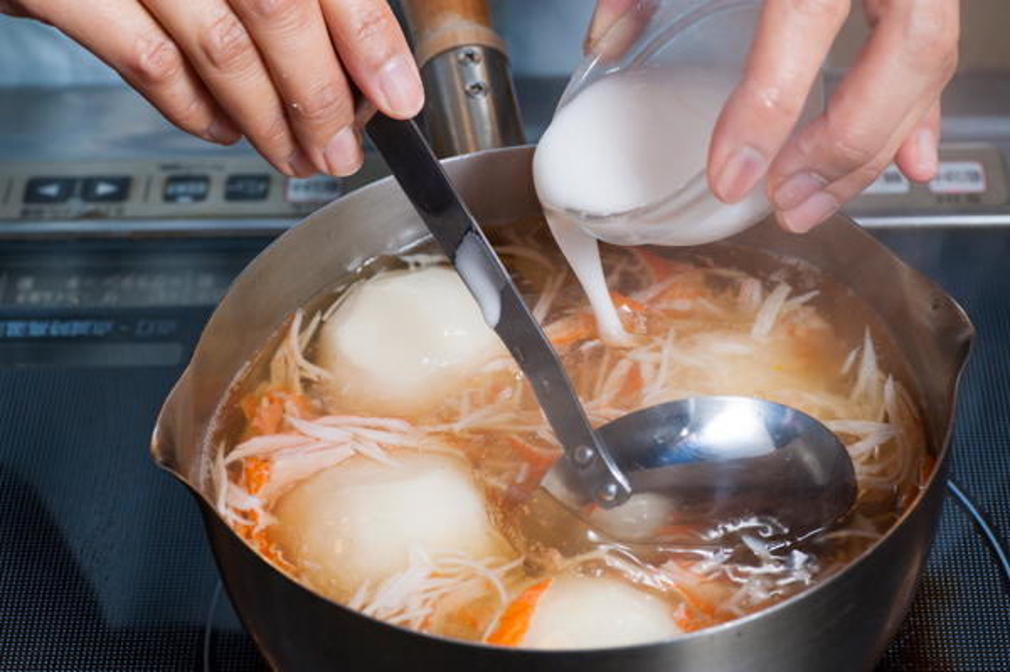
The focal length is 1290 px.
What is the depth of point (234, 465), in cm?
33.2
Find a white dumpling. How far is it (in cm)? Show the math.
Location: (381, 519)
Endpoints: (270, 534), (483, 504)
Size in pixels = √((483 − 270)² + (534 − 504)²) = 215 px
Real size ≈ 5.3 cm
Distance = focal length × real size / size in pixels = 1290 × 5.3 / 215 = 31.8 cm
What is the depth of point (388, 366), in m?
0.356
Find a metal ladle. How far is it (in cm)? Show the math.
Location: (647, 442)
Endpoints: (357, 115), (805, 533)
Size in pixels = √((805 − 357)² + (533 − 115)²) = 613 px
Real size ≈ 14.7 cm
Distance = focal length × real size / size in pixels = 1290 × 14.7 / 613 = 30.9 cm
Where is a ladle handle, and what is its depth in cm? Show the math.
Location: (497, 300)
Endpoints: (372, 108), (621, 502)
Size in pixels = √((621 − 372)² + (502 − 108)²) = 466 px
Real size ≈ 11.1 cm
Distance = focal length × real size / size in pixels = 1290 × 11.1 / 466 = 30.7 cm
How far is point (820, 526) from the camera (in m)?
0.303
